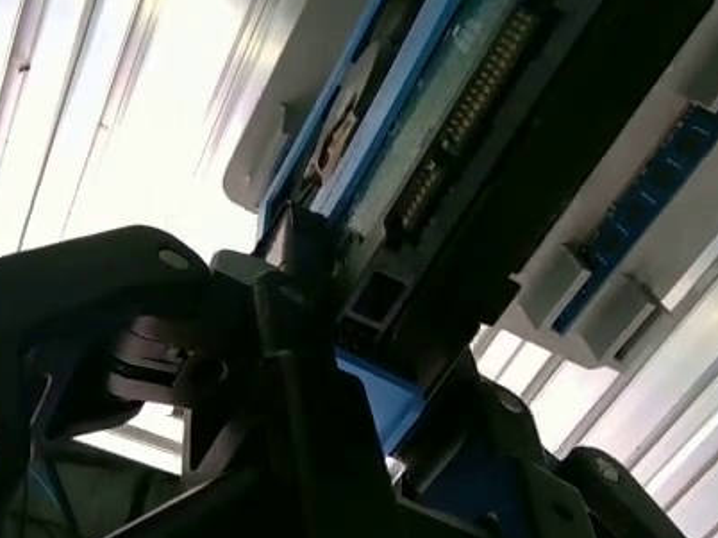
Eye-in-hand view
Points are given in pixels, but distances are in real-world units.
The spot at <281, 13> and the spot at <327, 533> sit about 245 millimeters from each other.
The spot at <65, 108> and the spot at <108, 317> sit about 224 millimeters from each other.
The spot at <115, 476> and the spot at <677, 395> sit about 1264 millimeters from each other.
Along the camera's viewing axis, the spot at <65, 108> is 290 millimeters out.
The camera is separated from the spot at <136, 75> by 287 millimeters.
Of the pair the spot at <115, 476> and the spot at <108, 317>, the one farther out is the spot at <115, 476>.
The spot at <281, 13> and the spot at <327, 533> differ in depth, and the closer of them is the spot at <327, 533>.
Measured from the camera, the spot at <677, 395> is 379 millimeters away.
